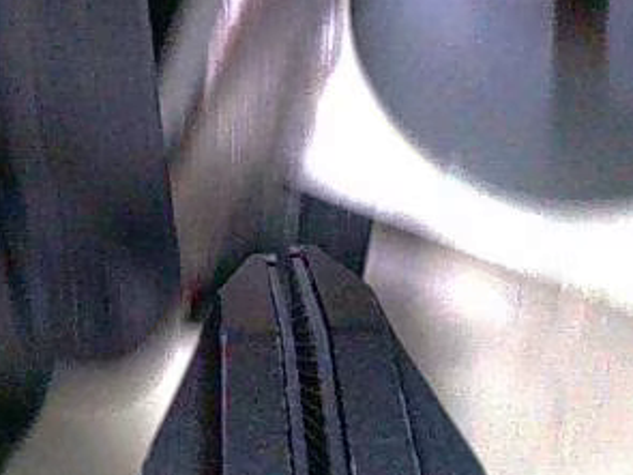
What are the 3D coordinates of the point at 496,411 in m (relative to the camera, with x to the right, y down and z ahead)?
(0.134, 0.130, 0.695)

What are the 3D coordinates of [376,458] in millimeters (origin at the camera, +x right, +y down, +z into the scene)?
(5, 19, 77)

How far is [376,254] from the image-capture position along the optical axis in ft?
2.27

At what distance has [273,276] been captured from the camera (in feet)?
0.32

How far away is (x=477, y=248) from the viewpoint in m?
0.72

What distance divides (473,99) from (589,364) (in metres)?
0.22

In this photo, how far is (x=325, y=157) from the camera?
2.264 ft

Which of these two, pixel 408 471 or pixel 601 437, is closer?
pixel 408 471

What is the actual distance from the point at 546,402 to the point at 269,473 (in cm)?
65.5

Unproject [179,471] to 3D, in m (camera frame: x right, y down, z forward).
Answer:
(-0.012, 0.020, 0.076)

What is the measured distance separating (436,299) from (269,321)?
2.022 ft

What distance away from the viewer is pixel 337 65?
2.221 ft

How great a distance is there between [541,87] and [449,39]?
0.08m

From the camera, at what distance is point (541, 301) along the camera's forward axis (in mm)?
703

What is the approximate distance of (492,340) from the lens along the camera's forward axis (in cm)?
69.8

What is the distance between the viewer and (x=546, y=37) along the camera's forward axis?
26.51 inches

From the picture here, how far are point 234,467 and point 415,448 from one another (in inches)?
0.65

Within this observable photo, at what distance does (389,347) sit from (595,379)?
0.65 m

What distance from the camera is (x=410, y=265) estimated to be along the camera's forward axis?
0.70 meters
